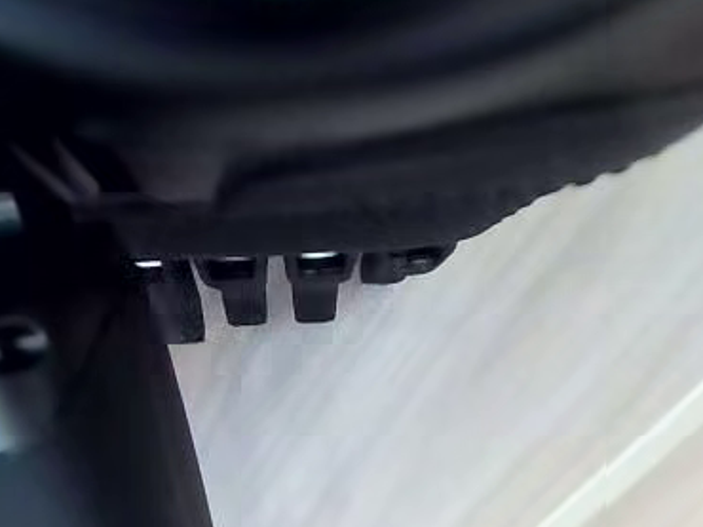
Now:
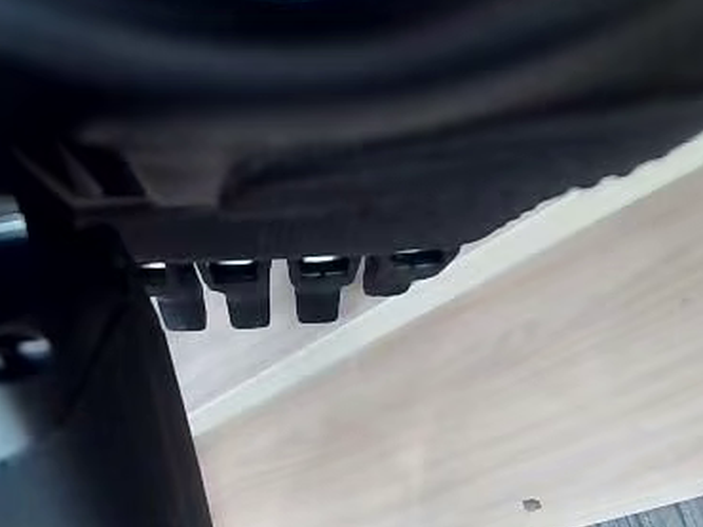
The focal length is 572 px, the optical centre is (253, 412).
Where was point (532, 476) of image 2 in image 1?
out of view
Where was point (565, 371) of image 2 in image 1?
[697, 439]
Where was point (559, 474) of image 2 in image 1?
out of view
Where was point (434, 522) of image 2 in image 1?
out of view
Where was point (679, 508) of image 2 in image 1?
out of view
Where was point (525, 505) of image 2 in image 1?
out of view
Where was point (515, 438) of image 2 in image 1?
out of view
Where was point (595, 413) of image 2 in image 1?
out of view
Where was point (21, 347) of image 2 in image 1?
on the gripper
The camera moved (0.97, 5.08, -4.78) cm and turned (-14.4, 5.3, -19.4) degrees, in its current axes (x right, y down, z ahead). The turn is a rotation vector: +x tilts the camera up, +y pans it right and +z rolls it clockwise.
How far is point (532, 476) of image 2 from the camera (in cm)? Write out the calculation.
Same point in image 1: out of view, so can't triangulate
Depth by eye ≈ 52.9 cm
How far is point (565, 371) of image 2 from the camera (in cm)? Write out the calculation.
Same point in image 1: (697, 439)
Lens distortion: small
Corrected for the turn = (697, 439) rotated by (14.4, -5.3, 19.4) degrees = (606, 428)
Disparity in y = 428 − 371 = 57 px
Pixels from centre = 428 − 412 = 16 px
Depth = (focal length × move down − pixels from centre × move ahead) / disparity = (572 × 5.08 − 16 × (-4.78)) / 57 = (2905.76 − (-76.48)) / 57 = 2982.24 / 57 = 52.3 cm
